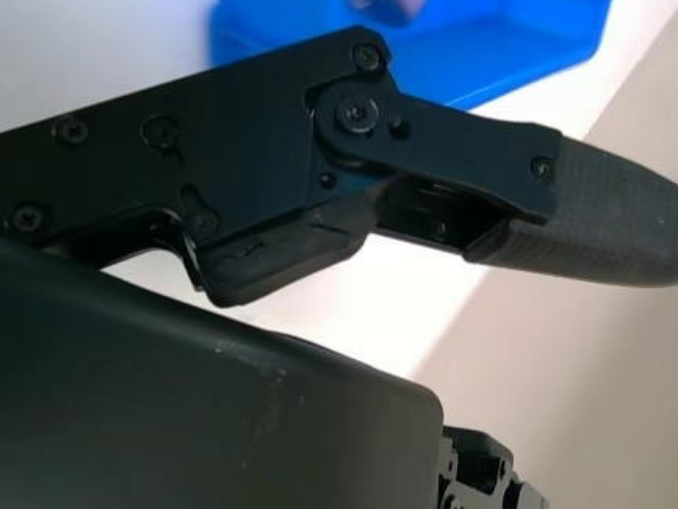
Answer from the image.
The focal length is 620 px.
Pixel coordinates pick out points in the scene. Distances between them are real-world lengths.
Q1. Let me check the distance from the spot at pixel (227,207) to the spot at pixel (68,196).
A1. 0.7 inches

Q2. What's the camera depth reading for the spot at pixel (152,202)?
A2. 3.1 inches

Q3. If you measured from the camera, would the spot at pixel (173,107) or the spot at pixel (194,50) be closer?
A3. The spot at pixel (173,107)

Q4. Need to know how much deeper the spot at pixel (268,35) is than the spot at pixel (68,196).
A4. 6.4 inches

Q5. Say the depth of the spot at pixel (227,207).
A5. 3.2 inches

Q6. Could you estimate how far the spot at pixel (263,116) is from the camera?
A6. 3.3 inches

